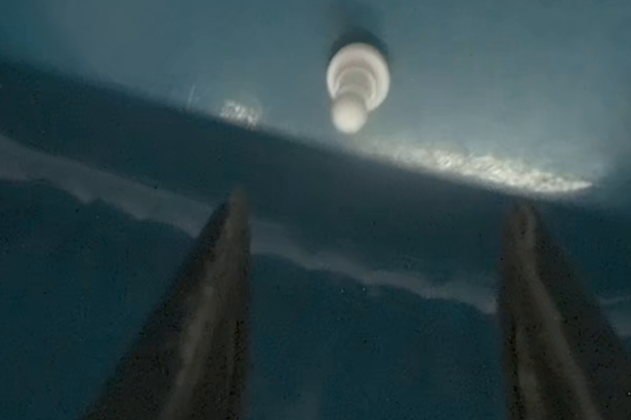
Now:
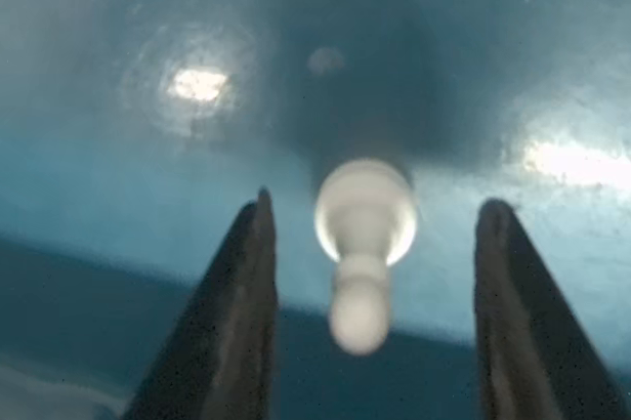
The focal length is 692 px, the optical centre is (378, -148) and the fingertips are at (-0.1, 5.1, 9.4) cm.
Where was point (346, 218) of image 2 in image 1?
[346, 70]
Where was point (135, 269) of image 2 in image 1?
[213, 115]
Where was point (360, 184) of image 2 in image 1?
[356, 54]
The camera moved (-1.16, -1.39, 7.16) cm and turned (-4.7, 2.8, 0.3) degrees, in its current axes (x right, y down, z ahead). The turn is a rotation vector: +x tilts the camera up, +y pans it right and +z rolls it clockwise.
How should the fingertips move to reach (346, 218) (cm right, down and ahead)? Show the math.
Same point in image 1: (346, 70)
Lens distortion: small
Without the rotation = (346, 70) rotated by (4.7, -2.8, -0.3) degrees = (314, 10)
Disparity in y = 10 − 218 = -208 px
Pixels from centre = 10 − (-148) = 158 px
Depth = (focal length × move down − pixels from centre × move ahead) ÷ disparity = (692 × (-1.39) − 158 × 7.16) ÷ (-208) = (-961.88 − 1131.28) ÷ (-208) = -2093.16 ÷ (-208) = 10.1 cm
Right of the camera ≈ -0.5 cm
Down from the camera ≈ 5.0 cm
From the fingertips = (right, down, depth) − fingertips = (-0.5, 5.0, 10.1) − (-0.1, 5.1, 9.4) = (-0.4, -0.1, 0.7) cm
Would closing now pinch that exact spot? maybe
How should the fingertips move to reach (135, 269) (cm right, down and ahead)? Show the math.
Same point in image 1: (213, 115)
Lens distortion: small
Without the rotation = (213, 115) rotated by (4.7, -2.8, -0.3) degrees = (183, 56)
Disparity in y = 56 − 269 = -213 px
Pixels from centre = 56 − (-148) = 204 px
Depth = (focal length × move down − pixels from centre × move ahead) ÷ disparity = (692 × (-1.39) − 204 × 7.16) ÷ (-213) = (-961.88 − 1460.64) ÷ (-213) = -2422.52 ÷ (-213) = 11.4 cm
Right of the camera ≈ -4.0 cm
Down from the camera ≈ 6.4 cm
From the fingertips = (right, down, depth) − fingertips = (-4.0, 6.4, 11.4) − (-0.1, 5.1, 9.4) = (-3.9, 1.3, 2.0) cm
Would closing now pinch that exact spot? no
